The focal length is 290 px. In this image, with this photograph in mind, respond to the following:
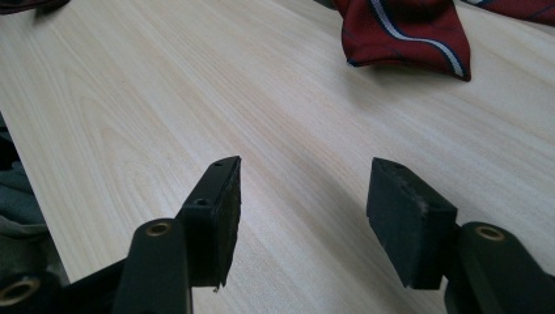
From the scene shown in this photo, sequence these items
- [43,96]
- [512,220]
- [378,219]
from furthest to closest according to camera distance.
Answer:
[43,96], [512,220], [378,219]

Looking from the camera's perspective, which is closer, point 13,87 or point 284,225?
point 284,225

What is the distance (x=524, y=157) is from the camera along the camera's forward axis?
4.74 inches

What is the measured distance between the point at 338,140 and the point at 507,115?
2.97 inches

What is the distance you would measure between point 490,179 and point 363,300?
76mm

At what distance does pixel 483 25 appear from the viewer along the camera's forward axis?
14.2cm

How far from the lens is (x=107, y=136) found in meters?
0.199

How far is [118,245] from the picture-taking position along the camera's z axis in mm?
169

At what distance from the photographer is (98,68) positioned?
0.226 m

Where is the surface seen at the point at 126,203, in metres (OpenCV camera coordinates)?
(-0.094, 0.029, 0.177)

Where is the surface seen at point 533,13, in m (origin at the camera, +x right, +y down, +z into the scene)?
(0.121, -0.068, 0.134)

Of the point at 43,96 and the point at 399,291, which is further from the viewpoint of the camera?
the point at 43,96

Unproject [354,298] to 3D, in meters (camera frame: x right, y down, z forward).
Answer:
(0.034, 0.062, 0.124)

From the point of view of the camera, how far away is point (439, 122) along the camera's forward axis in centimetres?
13.5

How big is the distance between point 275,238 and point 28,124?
0.233 meters

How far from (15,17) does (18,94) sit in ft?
0.353

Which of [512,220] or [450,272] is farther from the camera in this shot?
[512,220]

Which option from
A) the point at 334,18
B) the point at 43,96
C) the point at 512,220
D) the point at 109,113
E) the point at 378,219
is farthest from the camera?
the point at 43,96

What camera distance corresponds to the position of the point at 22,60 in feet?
0.867

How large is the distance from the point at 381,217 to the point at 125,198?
156mm

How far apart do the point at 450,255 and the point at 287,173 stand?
9.1 cm

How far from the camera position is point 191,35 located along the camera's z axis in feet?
0.669

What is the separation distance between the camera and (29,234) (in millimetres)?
279
